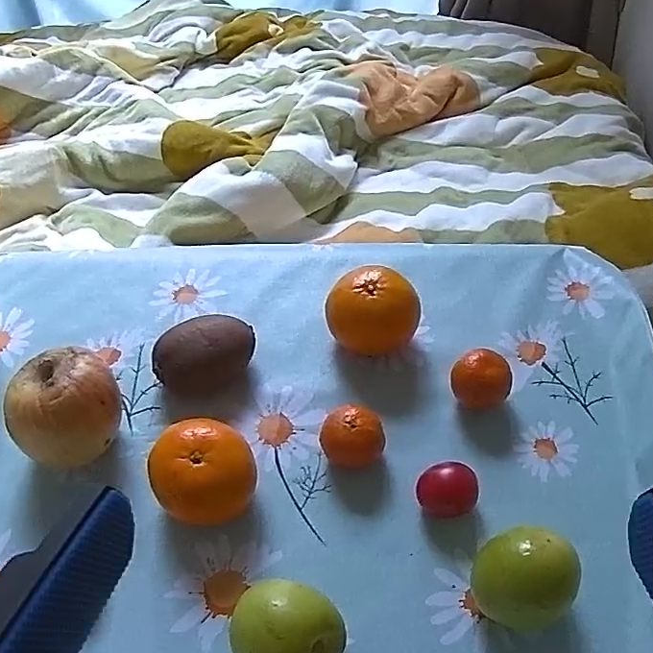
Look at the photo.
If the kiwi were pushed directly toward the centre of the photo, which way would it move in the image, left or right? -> right
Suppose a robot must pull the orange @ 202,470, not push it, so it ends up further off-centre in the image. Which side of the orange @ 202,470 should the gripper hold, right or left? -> left
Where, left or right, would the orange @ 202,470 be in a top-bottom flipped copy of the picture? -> left
